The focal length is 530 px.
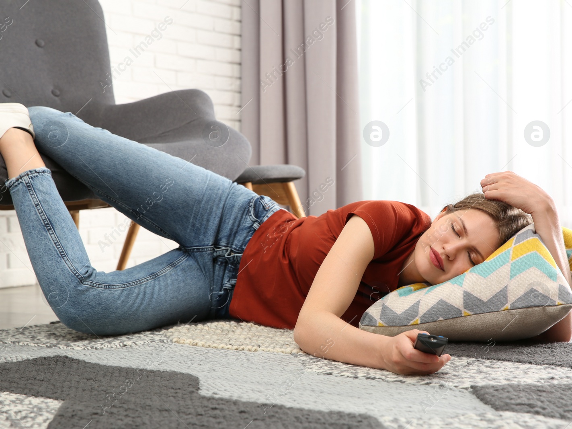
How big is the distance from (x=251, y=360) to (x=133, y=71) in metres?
1.91

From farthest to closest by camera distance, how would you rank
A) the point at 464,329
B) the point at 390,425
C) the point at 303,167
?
the point at 303,167 > the point at 464,329 > the point at 390,425

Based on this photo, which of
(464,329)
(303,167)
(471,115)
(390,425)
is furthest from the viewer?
(303,167)

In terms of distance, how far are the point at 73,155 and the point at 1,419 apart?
0.62m

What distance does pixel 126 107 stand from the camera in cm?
157

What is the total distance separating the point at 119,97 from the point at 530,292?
199cm

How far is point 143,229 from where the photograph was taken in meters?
2.39

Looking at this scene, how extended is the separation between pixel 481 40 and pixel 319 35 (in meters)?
0.74

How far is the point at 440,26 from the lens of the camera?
7.30 ft

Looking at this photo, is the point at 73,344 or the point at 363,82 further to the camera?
the point at 363,82

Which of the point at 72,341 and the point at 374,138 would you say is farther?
the point at 374,138

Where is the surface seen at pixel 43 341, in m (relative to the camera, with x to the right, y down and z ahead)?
(-0.42, 0.22, 0.92)

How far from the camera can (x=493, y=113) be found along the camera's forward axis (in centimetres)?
214

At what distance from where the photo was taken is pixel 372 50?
8.01 feet

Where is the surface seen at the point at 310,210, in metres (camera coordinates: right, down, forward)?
(0.12, -0.02, 2.58)

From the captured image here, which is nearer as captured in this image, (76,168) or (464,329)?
(464,329)

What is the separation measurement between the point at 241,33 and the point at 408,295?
7.23ft

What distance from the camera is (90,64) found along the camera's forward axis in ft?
5.37

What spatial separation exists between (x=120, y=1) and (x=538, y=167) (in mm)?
1891

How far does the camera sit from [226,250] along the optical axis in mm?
1058

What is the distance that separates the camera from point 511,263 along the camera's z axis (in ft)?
2.56

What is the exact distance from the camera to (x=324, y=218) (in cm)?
97

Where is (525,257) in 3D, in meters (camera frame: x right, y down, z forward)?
(0.36, 0.06, 0.78)
